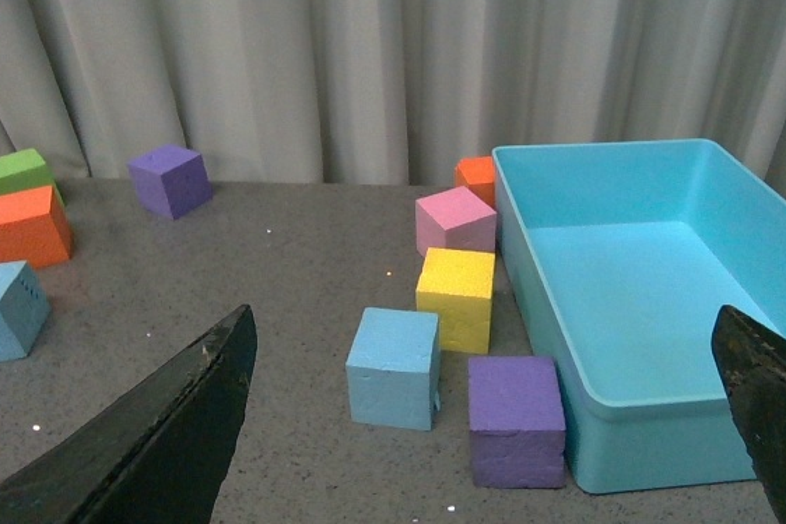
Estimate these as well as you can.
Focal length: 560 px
Q: How wide does the hand have to open to take the purple cube in centimetres? Number only.
A: 5.6
Q: the depth at the blue block in centimetres? Number only.
A: 37.6
Q: What is the length of the purple cube at its widest or tallest, whichever is longer in centimetres? Number only.
A: 8.3
